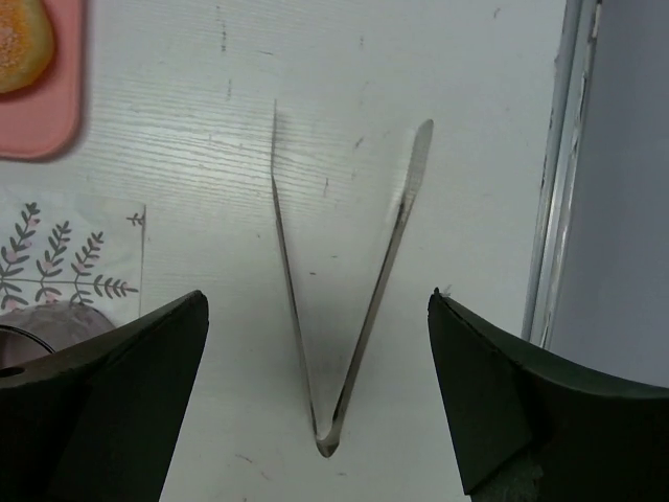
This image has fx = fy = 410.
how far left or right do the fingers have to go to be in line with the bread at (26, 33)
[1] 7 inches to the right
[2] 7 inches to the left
2

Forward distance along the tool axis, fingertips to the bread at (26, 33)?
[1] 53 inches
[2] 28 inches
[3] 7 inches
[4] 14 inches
3

